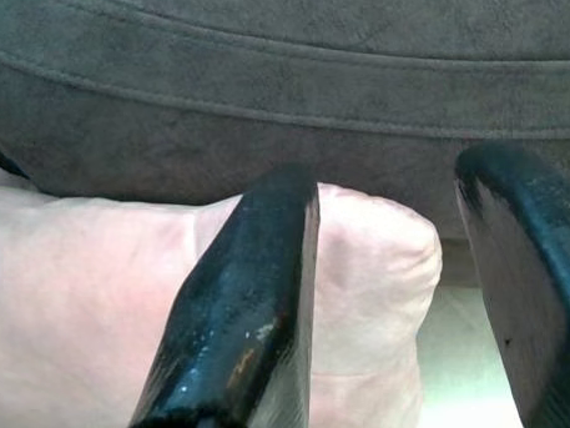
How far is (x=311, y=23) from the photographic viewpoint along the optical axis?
0.724 feet

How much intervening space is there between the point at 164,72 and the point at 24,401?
18.8 cm

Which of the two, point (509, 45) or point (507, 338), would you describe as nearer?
point (507, 338)

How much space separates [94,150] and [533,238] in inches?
10.15

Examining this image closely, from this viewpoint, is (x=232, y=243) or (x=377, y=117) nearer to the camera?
(x=232, y=243)

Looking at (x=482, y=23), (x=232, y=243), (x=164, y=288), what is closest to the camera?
(x=232, y=243)

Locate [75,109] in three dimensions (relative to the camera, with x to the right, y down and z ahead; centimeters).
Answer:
(-10.6, -5.4, 25.7)

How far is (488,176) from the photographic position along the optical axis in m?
0.076

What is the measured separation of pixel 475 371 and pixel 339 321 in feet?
1.120

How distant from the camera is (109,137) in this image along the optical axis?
0.884ft

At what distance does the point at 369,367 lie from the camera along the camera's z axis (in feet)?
0.953

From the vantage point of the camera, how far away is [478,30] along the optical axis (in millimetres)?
215

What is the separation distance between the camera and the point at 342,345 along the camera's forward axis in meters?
0.275

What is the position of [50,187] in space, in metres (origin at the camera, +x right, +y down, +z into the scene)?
(-0.143, -0.017, 0.316)

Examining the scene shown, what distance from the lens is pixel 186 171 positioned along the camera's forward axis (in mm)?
284

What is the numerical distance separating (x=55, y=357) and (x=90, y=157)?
0.350ft

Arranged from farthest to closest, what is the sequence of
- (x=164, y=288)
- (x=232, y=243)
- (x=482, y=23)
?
(x=164, y=288) > (x=482, y=23) > (x=232, y=243)

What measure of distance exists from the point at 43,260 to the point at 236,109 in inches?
5.31

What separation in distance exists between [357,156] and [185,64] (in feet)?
0.324

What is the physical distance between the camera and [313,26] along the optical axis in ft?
0.726

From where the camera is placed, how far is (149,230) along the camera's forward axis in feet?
0.934

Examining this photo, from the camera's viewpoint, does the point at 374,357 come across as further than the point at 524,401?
Yes

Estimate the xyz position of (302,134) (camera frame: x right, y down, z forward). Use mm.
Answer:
(9, -42, 255)
